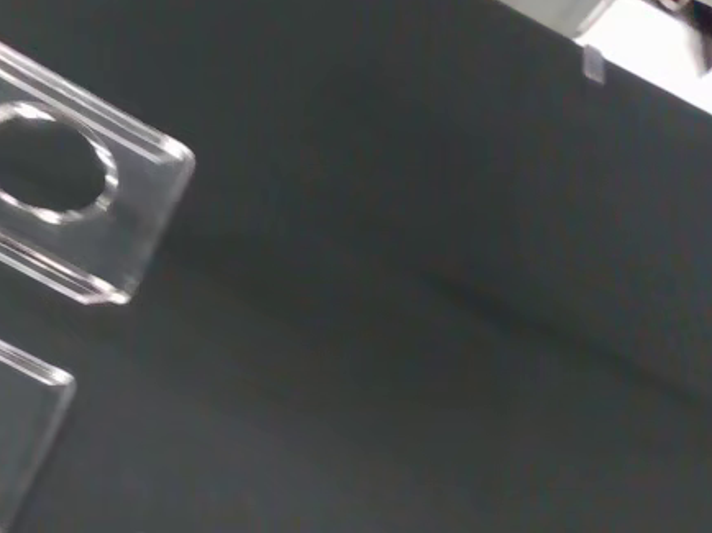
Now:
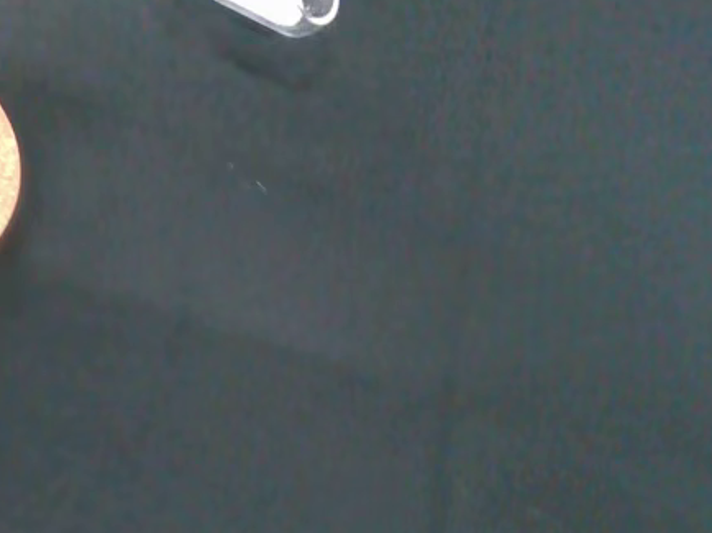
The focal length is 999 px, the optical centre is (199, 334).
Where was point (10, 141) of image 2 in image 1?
out of view
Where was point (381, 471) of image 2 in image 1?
out of view
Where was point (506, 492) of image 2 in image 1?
out of view
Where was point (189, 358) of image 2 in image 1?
out of view
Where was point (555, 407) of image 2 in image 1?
out of view
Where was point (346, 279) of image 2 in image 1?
out of view
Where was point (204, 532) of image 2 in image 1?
out of view
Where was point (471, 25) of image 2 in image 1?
out of view
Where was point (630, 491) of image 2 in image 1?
out of view
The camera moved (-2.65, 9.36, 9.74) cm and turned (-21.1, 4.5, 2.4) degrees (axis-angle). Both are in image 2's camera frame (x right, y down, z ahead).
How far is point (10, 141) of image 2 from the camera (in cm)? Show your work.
In image 1: out of view, so can't triangulate
Depth by eye: about 31.3 cm
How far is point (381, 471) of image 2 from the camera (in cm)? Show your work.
In image 1: out of view, so can't triangulate
Depth by eye: about 37.8 cm
